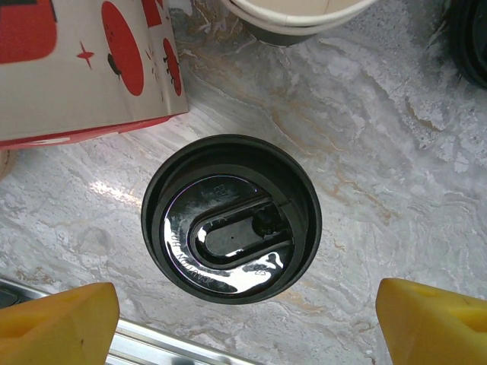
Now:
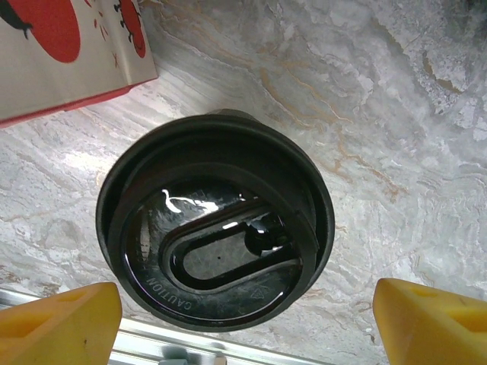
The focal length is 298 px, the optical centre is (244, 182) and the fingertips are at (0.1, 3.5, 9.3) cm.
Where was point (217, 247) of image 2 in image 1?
[232, 229]
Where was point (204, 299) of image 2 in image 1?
[218, 274]
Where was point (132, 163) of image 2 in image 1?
[169, 170]
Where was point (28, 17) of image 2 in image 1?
[120, 67]
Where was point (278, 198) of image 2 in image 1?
[276, 191]
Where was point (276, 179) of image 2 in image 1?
[276, 179]
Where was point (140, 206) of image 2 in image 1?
[177, 195]
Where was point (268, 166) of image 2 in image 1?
[270, 171]
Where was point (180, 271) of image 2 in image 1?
[202, 248]
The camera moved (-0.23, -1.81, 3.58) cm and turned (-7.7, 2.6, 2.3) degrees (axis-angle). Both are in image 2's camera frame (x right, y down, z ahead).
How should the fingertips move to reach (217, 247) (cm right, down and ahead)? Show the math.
Match in image 1: (232, 229)
Lens distortion: small
Without the rotation = (232, 229) rotated by (7.7, -2.6, -2.3) degrees = (220, 189)
Disparity in y = 189 − 247 = -58 px
Pixels from centre = 189 − 182 = 7 px
Depth = (focal length × move down − pixels from centre × move ahead) / disparity = (298 × (-1.81) − 7 × 3.58) / (-58) = (-539.38 − 25.06) / (-58) = -564.44 / (-58) = 9.7 cm
Right of the camera = (x − centre x) × depth / focal length = (217 − 244) × 9.7 / 298 = -0.9 cm
Down from the camera = (y − centre y) × depth / focal length = (247 − 182) × 9.7 / 298 = 2.1 cm
Offset = (right, down, depth) − fingertips = (-0.9, 2.1, 9.7) − (0.1, 3.5, 9.3) = (-1.0, -1.4, 0.4) cm
Would closing now pinch that exact spot? maybe
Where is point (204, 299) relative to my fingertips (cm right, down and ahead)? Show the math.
Match in image 1: (218, 274)
Lens distortion: small
Without the rotation = (218, 274) rotated by (7.7, -2.6, -2.3) degrees = (208, 233)
Disparity in y = 233 − 299 = -66 px
Pixels from centre = 233 − 182 = 51 px
Depth = (focal length × move down − pixels from centre × move ahead) / disparity = (298 × (-1.81) − 51 × 3.58) / (-66) = (-539.38 − 182.58) / (-66) = -721.96 / (-66) = 10.9 cm
Right of the camera = (x − centre x) × depth / focal length = (204 − 244) × 10.9 / 298 = -1.5 cm
Down from the camera = (y − centre y) × depth / focal length = (299 − 182) × 10.9 / 298 = 4.3 cm
Offset = (right, down, depth) − fingertips = (-1.5, 4.3, 10.9) − (0.1, 3.5, 9.3) = (-1.6, 0.8, 1.6) cm
Would closing now pinch that exact spot? maybe
